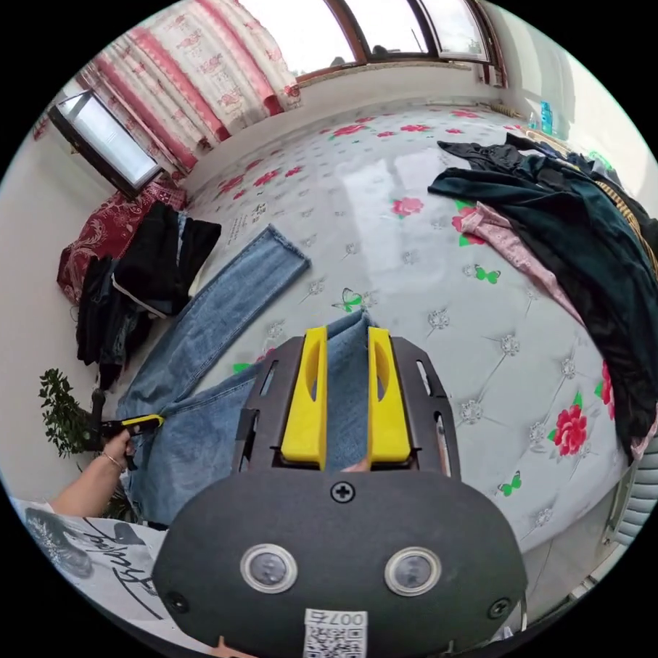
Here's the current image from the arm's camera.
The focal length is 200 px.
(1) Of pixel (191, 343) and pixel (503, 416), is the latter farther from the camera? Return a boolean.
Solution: False
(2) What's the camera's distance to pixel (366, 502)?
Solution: Approx. 0.040 meters
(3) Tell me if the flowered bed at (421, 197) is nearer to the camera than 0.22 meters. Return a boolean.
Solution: False
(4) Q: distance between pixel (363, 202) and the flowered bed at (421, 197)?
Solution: Approx. 0.145 meters
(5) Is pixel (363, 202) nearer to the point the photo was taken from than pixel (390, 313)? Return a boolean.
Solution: False
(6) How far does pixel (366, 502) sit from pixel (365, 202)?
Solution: Approx. 0.551 meters
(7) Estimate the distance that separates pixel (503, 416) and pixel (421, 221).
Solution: Approx. 0.380 meters
